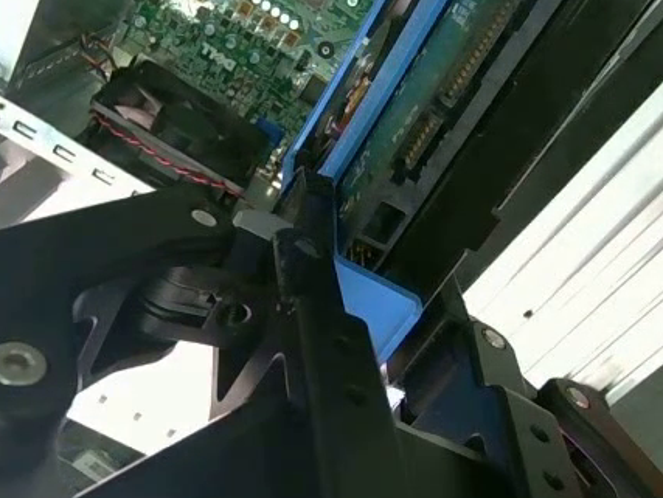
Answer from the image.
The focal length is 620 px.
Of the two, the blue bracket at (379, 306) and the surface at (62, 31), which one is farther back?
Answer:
the surface at (62, 31)
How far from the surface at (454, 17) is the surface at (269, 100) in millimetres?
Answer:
~337 mm
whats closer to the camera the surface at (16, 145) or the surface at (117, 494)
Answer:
the surface at (117, 494)
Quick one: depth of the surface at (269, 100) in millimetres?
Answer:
~454 mm
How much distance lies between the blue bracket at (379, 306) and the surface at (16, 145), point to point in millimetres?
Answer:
~464 mm
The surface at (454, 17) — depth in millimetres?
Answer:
~131 mm
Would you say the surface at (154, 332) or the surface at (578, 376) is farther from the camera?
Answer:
the surface at (578, 376)
